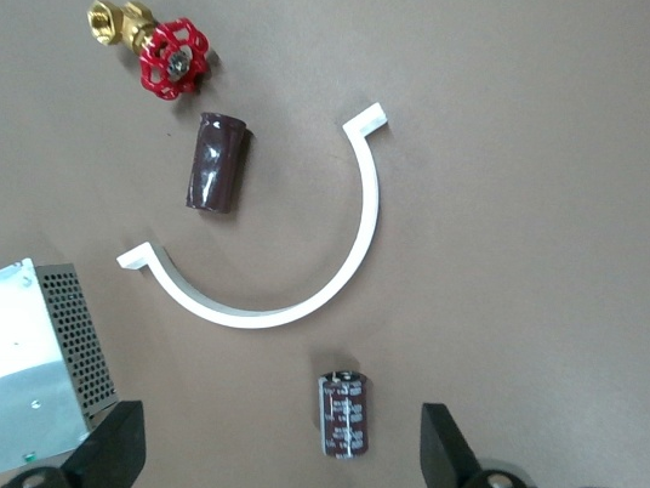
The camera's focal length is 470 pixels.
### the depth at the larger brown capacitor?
roughly 30 cm

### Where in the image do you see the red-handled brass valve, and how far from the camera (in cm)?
(167, 52), 28 cm

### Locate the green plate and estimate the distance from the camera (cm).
not found

